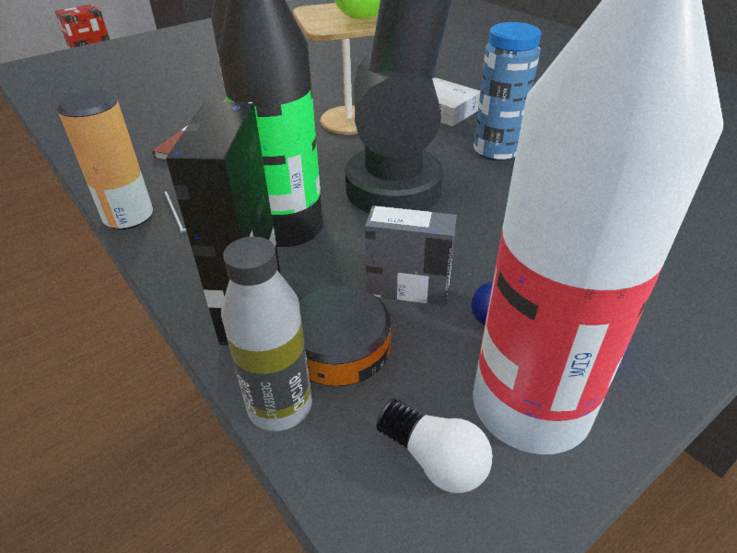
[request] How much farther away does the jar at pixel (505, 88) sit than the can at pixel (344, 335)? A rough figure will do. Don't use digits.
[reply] One hundred ninety-eight millimetres.
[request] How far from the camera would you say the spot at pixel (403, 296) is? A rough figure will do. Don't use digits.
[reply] Four hundred ninety-seven millimetres.
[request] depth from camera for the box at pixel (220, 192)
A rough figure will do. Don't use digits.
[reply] Three hundred sixty-one millimetres.
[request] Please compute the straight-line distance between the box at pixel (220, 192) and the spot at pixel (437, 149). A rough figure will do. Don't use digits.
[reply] Four hundred ten millimetres.
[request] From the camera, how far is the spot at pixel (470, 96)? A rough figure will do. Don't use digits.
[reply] Seven hundred sixty-six millimetres.
